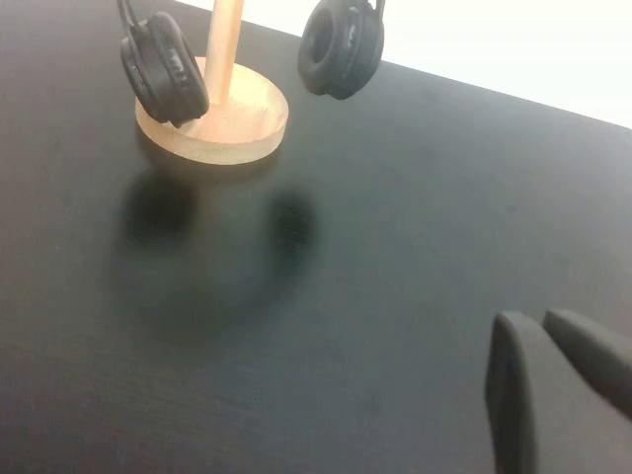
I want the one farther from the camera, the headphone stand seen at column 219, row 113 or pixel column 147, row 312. headphone stand seen at column 219, row 113
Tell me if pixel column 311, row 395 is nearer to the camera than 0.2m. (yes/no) no
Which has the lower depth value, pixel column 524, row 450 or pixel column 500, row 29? pixel column 524, row 450
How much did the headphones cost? Can't tell from the photo.
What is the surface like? It is a dark, smooth, slightly reflective surface.
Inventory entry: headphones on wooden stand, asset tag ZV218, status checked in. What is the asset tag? The asset tag is ZV218.
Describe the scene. A pair of black headphones hangs at the top left, on a light wooden stand with a round base. Most of the dark surface is empty, and grey gripper fingers show at the lower right. The area beyond the surface's far edge is bright white.
